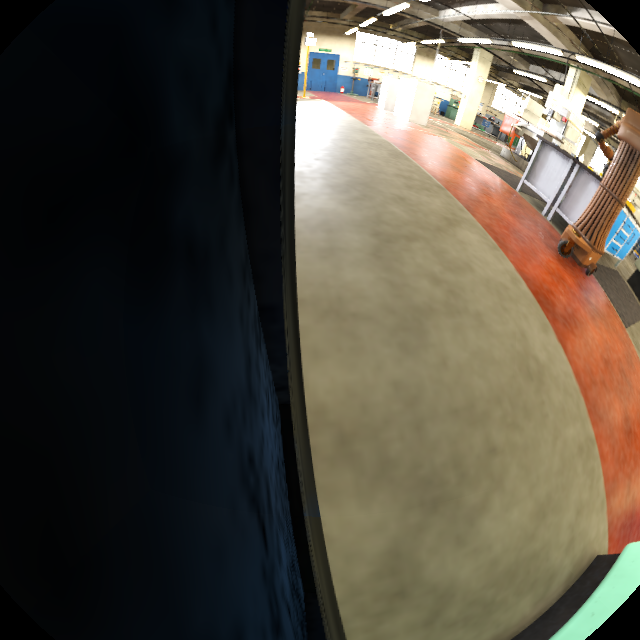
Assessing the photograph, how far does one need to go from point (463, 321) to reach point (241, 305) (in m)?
0.87

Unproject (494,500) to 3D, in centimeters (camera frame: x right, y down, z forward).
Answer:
(49.3, 51.0, 45.3)

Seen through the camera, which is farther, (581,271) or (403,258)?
(581,271)

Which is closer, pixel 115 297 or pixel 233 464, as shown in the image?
pixel 115 297

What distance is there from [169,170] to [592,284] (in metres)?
2.69

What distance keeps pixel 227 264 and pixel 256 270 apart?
0.11 metres

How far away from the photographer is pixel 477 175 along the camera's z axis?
2072 mm

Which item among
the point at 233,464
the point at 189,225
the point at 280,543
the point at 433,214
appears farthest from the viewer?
the point at 433,214

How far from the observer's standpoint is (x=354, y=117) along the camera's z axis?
3216 millimetres

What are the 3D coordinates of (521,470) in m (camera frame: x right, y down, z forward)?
(0.626, 0.468, 0.496)

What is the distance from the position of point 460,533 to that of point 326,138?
2.89 m

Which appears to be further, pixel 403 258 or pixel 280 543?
pixel 403 258

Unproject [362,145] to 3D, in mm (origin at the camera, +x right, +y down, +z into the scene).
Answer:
(412, -1691, 1994)

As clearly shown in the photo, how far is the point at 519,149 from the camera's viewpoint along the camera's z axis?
5316 mm

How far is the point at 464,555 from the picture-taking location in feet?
1.20

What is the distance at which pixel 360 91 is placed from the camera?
878.4cm

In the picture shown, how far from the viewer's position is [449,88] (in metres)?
8.18

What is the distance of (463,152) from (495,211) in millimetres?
2323

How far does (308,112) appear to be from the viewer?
126.42 inches

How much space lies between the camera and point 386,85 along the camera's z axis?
14.300 feet

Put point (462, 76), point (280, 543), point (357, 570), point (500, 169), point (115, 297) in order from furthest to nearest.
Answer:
1. point (462, 76)
2. point (500, 169)
3. point (357, 570)
4. point (280, 543)
5. point (115, 297)

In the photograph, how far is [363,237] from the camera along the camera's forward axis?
1032mm

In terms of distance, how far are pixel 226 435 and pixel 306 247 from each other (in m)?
0.93
